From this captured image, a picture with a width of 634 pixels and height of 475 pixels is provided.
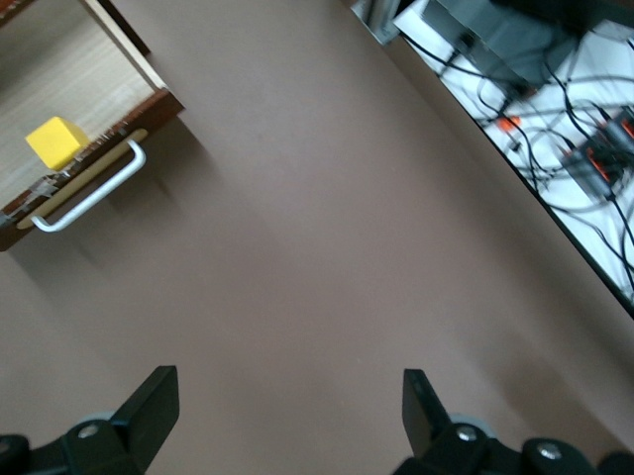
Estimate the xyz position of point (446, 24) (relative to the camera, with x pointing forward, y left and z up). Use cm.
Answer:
(63.0, -21.0, 35.7)

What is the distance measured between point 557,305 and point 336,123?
493 mm

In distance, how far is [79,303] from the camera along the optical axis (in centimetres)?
63.4

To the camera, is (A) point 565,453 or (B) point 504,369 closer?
(A) point 565,453

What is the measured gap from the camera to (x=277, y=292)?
2.112 ft

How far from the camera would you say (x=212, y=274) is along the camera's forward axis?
641mm

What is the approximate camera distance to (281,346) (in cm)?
64.2

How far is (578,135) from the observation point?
2.123 feet

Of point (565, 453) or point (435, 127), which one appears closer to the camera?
point (565, 453)

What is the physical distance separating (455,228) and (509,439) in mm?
375

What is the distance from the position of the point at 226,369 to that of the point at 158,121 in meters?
0.402

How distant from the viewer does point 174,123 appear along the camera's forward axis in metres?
0.643

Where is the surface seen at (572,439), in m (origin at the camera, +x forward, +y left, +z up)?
(0.653, -0.434, -0.346)

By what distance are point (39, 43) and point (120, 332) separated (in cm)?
44.2

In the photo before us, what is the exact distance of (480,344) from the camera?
651mm

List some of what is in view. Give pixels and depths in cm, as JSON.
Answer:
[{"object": "handle", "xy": [94, 193], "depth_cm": 49.1}, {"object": "block", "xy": [57, 142], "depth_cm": 46.9}]

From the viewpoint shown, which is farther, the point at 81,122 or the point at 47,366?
the point at 47,366

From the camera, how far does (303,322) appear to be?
0.644m
